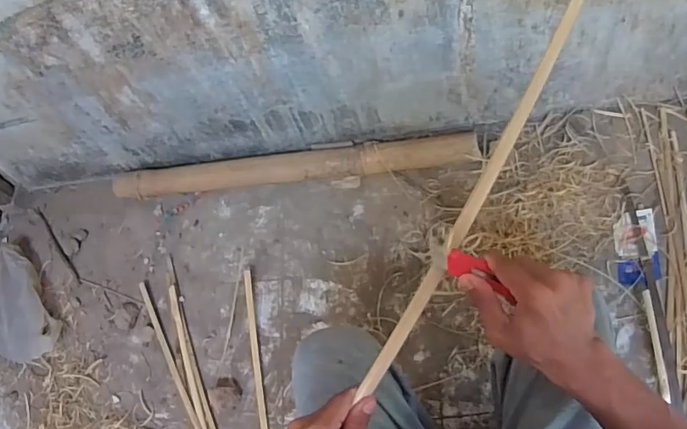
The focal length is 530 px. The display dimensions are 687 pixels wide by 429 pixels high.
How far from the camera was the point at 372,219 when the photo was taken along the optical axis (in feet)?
3.49

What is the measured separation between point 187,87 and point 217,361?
0.54m

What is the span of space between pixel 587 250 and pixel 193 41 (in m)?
0.82

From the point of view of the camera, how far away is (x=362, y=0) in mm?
775

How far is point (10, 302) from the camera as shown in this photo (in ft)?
3.54

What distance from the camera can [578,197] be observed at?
0.96m

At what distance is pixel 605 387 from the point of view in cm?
40.0

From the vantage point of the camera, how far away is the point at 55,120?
100.3cm

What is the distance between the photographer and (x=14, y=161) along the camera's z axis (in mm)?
1152

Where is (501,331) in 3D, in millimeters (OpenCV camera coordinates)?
(135, 103, 431)

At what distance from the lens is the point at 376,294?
100.8cm

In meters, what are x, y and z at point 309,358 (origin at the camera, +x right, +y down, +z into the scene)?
(-0.039, 0.170, 0.602)

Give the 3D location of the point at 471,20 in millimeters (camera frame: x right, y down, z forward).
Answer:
(216, -321, 815)

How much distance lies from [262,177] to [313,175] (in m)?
0.11

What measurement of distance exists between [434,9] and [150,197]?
0.77 meters

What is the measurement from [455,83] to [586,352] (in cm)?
66.9

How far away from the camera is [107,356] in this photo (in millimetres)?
1058
